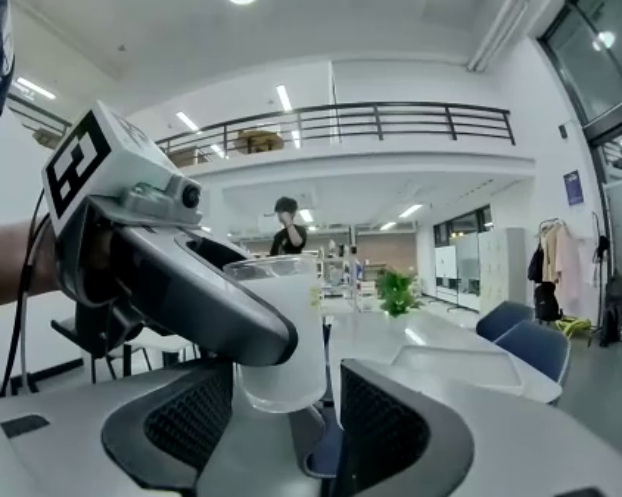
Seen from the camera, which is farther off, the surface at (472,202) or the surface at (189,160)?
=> the surface at (472,202)
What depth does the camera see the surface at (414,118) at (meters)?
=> 3.33 m
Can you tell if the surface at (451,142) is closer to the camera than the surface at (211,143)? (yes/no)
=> yes
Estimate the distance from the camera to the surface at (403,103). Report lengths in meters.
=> 3.25 m
